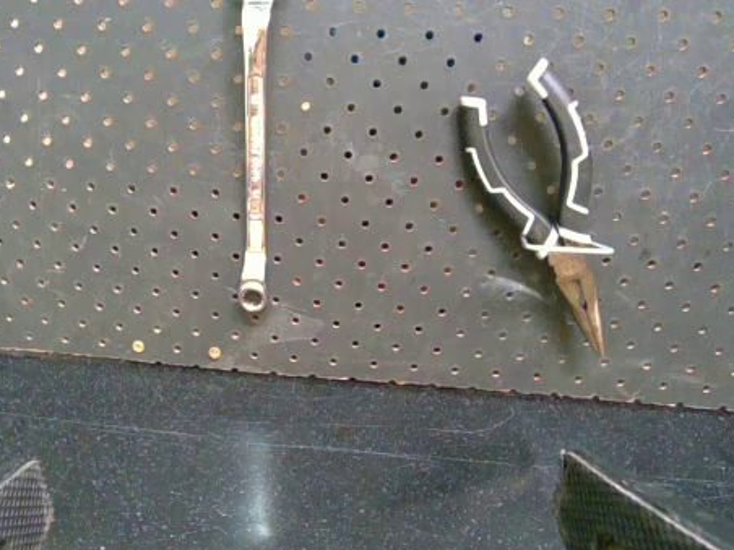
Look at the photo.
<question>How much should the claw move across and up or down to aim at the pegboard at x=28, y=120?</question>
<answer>6.9 inches to the left, 1.0 inches up.</answer>
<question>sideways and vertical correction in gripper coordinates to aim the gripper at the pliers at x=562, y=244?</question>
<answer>5.5 inches to the right, 1.3 inches down.</answer>
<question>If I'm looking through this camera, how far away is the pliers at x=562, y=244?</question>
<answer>Around 11.6 inches.</answer>
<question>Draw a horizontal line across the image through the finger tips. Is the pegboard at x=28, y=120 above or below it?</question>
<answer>Above.</answer>
